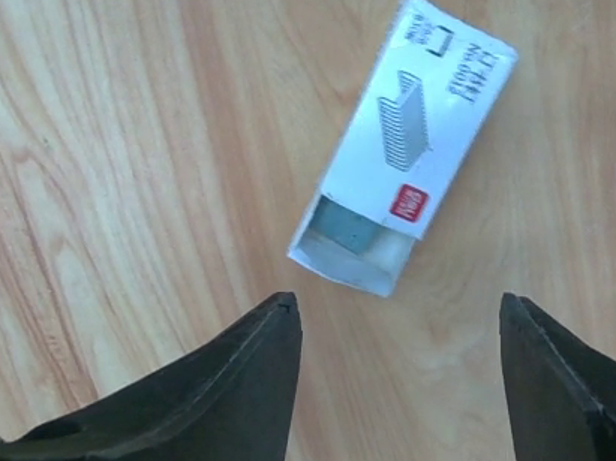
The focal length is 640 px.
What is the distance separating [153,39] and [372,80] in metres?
0.06

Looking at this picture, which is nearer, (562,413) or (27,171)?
(562,413)

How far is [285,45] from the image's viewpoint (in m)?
0.17

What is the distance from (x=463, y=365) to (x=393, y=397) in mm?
24

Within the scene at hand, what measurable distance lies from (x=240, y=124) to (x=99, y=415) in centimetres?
10.5

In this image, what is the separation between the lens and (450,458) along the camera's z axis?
0.21 meters

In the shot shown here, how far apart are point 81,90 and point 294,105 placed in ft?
0.17

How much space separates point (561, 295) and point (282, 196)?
91 mm

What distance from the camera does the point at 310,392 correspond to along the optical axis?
201mm

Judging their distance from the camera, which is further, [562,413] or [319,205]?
[319,205]

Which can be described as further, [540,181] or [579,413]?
[540,181]

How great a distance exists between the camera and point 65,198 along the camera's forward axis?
0.593ft

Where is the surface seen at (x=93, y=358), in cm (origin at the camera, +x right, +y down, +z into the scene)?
(-6.1, 3.7, 19.6)

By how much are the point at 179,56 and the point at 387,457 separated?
13.8 cm

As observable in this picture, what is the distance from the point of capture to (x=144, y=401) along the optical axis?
8.7 centimetres

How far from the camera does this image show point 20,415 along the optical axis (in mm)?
201

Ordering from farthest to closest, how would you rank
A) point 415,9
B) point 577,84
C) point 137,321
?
point 137,321, point 577,84, point 415,9

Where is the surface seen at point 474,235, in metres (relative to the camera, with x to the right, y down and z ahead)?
(0.049, 0.002, 0.185)

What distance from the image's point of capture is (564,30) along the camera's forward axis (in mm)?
167

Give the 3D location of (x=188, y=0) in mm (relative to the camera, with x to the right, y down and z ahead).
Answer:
(-29, -57, 165)

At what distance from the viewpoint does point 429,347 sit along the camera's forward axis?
19.7 centimetres

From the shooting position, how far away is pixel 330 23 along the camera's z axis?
166 mm

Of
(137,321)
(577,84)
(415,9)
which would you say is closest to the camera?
(415,9)
